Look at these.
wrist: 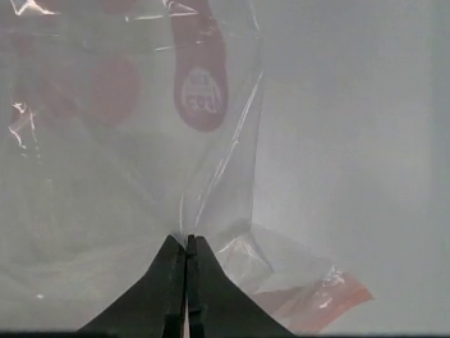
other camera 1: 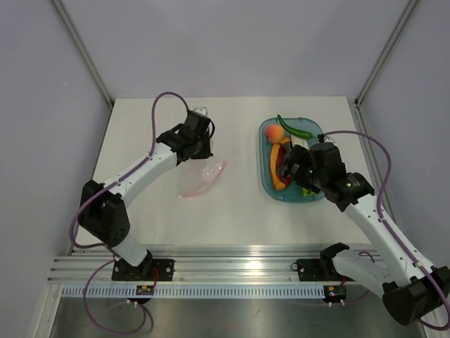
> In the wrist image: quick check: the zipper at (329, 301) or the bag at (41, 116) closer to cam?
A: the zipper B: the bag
B
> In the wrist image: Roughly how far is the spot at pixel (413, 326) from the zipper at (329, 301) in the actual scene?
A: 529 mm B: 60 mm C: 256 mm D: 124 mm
B
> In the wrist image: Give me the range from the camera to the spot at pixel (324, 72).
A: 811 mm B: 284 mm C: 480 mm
B
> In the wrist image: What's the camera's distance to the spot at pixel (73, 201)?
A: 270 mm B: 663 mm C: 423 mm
A
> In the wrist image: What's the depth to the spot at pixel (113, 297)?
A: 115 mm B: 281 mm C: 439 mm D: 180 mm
B
